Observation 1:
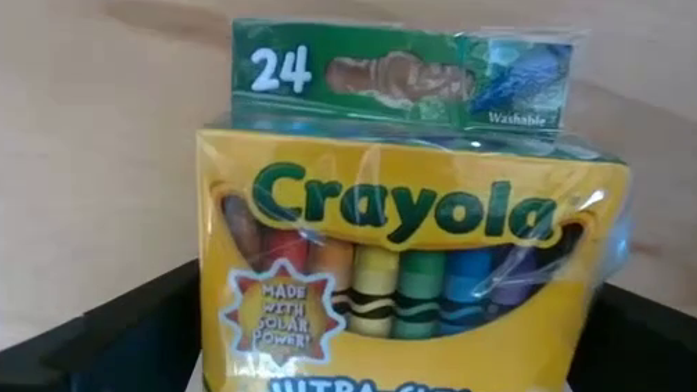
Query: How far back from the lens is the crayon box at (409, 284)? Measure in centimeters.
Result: 7.5 cm
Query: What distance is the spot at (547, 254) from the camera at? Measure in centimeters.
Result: 7.5 cm
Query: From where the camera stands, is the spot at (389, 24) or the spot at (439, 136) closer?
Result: the spot at (439, 136)
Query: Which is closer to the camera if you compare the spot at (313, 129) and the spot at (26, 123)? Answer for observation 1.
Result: the spot at (313, 129)
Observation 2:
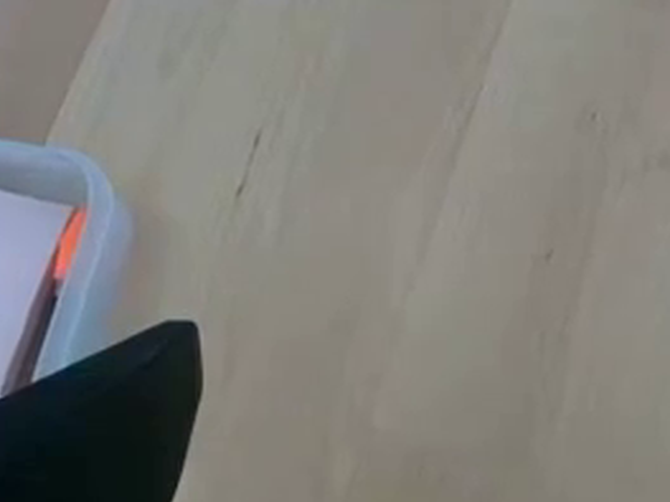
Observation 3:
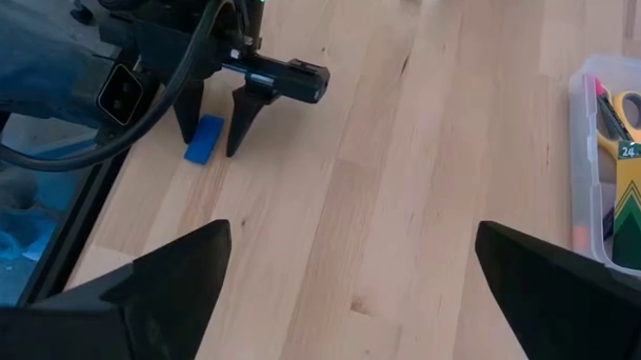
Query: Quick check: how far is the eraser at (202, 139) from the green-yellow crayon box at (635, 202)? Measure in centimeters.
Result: 39.2 cm
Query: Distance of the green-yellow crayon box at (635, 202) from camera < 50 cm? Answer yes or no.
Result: yes
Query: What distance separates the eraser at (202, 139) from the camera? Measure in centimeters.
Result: 32.4 cm
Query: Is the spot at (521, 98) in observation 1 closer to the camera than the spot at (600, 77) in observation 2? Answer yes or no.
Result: yes
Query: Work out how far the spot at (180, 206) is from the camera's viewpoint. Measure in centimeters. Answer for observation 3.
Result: 31.0 cm
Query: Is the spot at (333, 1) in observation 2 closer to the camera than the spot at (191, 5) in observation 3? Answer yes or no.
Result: no
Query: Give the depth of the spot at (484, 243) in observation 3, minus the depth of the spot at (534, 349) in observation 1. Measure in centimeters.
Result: 2.3 cm
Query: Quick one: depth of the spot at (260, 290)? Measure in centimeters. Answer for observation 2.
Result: 26.7 cm
